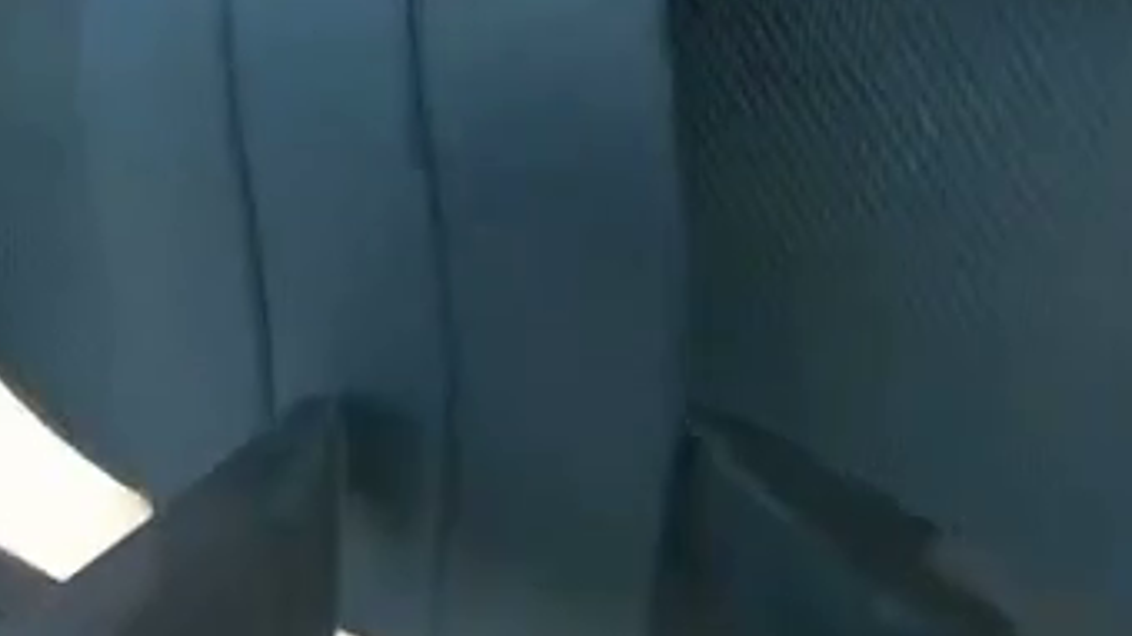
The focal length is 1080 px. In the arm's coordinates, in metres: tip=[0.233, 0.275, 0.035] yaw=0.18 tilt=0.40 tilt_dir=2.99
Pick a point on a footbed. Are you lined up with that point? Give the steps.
Footbed: pixel (1087, 208)
Going straight down, the gripper lands at: (517, 425)
Offset right in the picture ≈ 0.053 m
Offset up in the picture ≈ 0.021 m
Picture right, in the arm's axes = (cos(yaw), sin(yaw)) = (cos(0.18), sin(0.18)) = (0.984, 0.179)
Picture up, in the arm's axes = (-sin(yaw), cos(yaw)) = (-0.179, 0.984)
Move = offset right × picture right + offset up × picture up = 0.053 × (0.984, 0.179) + 0.021 × (-0.179, 0.984) = (0.048, 0.030) m
New position = tip + move = (0.233, 0.275) + (0.048, 0.030) = (0.281, 0.305) m
Distance to move = √(0.048² + 0.030²) = 0.057 m
Lined up (within 0.02 m)? 0.057 ≥ 0.02, so no
